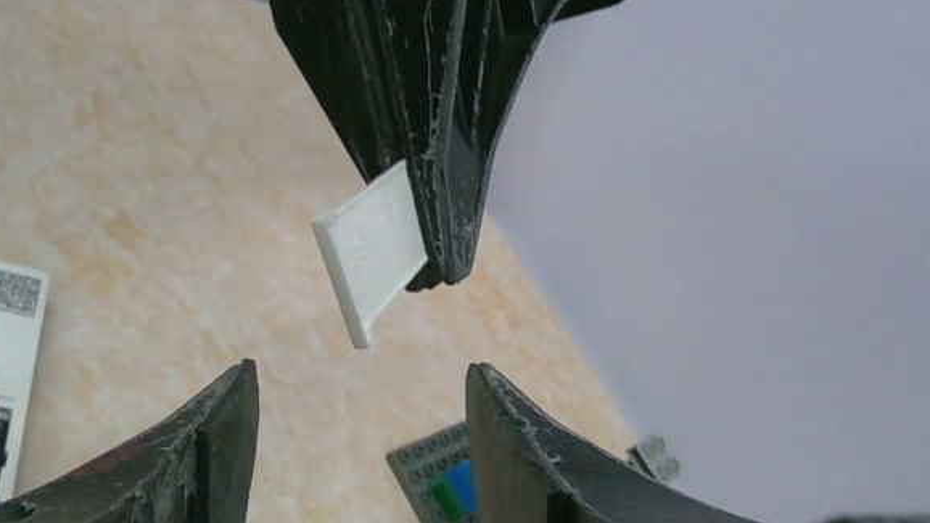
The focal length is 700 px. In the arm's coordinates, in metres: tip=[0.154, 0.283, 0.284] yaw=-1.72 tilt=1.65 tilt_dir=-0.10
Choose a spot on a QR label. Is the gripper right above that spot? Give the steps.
QR label: pixel (12, 296)
Spot straight below the gripper: below the picture
Error right in the picture ≈ -0.078 m
Error up in the picture ≈ 0.187 m
Picture right, in the arm's axes = (cos(yaw), sin(yaw)) = (cos(-1.72), sin(-1.72)) = (-0.149, -0.989)
Picture up, in the arm's axes = (-sin(yaw), cos(yaw)) = (0.989, -0.149)
Move = error right * picture right + error up * picture up = -0.078 * (-0.149, -0.989) + 0.187 * (0.989, -0.149) = (0.197, 0.049) m
Target = tip + move = (0.154, 0.283) + (0.197, 0.049) = (0.351, 0.332) m
Distance to move = sqrt(0.197^2 + 0.049^2) = 0.203 m
Lined up (within 0.02 m)? 0.203 >= 0.02, so no
